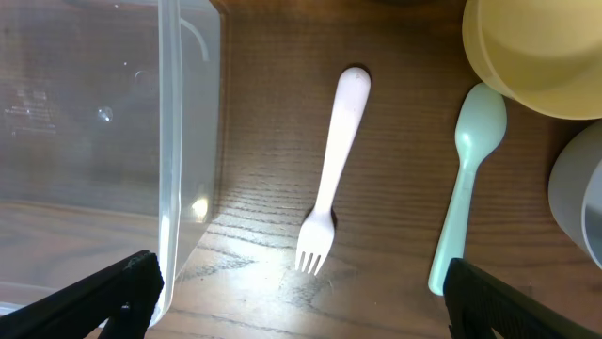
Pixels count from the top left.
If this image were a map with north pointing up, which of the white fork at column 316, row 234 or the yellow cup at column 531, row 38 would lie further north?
The yellow cup

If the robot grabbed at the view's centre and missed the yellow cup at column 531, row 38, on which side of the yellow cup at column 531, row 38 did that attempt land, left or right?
Left

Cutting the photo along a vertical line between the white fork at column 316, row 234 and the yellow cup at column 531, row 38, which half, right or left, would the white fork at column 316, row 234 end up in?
Left

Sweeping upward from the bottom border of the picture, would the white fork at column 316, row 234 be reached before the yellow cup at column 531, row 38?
Yes

